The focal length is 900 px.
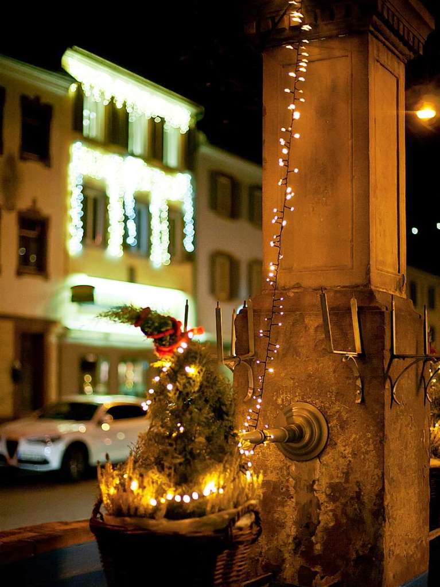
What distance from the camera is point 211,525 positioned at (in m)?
3.41

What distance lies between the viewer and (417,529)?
4.81m

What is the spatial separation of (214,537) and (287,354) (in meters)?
1.51

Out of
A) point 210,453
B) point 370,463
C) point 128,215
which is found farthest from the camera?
point 128,215

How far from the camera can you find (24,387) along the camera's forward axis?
24.1 metres

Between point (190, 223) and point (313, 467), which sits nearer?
point (313, 467)

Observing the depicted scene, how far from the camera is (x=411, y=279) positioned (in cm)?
957

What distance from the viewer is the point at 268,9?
16.6 feet

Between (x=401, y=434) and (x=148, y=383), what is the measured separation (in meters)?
24.7

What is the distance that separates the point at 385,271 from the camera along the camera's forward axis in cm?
490

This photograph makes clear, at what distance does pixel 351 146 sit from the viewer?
4816mm

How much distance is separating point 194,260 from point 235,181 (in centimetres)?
415

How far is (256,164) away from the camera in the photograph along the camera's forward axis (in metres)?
34.4

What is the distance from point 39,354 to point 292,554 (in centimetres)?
2062

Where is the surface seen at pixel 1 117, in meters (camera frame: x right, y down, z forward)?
(-5.66, -4.55, 23.36)

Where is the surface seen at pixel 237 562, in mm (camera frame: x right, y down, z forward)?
(69, 1036, 3480)

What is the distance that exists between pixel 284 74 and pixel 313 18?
346 millimetres

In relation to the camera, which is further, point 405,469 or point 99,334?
point 99,334

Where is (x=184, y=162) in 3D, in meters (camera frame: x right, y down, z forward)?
(-1.20, -4.42, 30.45)

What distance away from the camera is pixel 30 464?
16078 millimetres

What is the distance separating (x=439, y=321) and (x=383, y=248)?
23607 mm

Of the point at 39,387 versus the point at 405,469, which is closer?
the point at 405,469

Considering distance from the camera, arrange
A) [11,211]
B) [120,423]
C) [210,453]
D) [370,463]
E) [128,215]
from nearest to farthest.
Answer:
1. [210,453]
2. [370,463]
3. [120,423]
4. [11,211]
5. [128,215]
